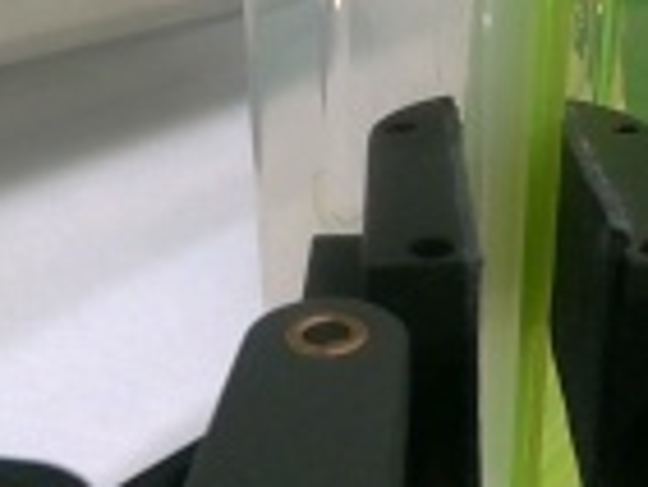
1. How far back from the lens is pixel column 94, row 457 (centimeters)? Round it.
The camera is 28 centimeters from pixel column 94, row 457.
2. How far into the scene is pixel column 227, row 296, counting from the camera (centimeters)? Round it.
Maybe 33 centimeters.
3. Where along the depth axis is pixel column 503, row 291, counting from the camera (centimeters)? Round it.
Depth: 11 centimeters.
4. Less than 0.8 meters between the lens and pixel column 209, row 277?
yes
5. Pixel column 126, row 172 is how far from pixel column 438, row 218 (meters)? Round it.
~0.25 meters
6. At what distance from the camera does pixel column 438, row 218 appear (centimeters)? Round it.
About 9 centimeters from the camera.
